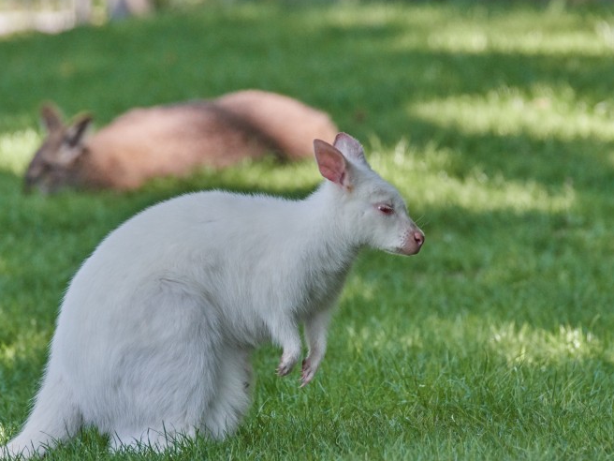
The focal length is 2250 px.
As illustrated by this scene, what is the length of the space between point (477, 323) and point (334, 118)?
7684 mm

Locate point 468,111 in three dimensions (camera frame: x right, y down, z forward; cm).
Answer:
(117, -87, 1637)

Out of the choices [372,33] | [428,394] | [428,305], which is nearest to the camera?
[428,394]

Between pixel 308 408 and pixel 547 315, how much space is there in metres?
2.54

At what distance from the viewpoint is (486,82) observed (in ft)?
57.7

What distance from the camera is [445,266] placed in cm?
1185

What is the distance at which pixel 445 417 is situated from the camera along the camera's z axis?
7427mm

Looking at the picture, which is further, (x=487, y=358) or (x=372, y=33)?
(x=372, y=33)

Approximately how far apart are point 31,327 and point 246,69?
9.91m

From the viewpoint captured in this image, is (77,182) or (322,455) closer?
(322,455)

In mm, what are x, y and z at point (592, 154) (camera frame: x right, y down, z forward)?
(1869, -499, 14728)

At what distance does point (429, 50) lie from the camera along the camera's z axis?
19.6 meters

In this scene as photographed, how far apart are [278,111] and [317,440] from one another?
31.1 ft

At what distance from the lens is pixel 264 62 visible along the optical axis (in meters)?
20.4

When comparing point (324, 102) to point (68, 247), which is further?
point (324, 102)

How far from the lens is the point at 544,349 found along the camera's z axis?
905cm

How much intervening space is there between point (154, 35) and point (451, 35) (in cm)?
449

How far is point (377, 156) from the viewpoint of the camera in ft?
48.6

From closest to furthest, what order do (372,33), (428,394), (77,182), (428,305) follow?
(428,394) < (428,305) < (77,182) < (372,33)

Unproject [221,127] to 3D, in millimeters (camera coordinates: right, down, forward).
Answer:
(-610, -730, 16022)

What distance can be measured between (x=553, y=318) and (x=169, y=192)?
5.35 meters

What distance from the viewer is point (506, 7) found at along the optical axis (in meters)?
22.8

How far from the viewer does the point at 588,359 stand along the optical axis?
28.9ft
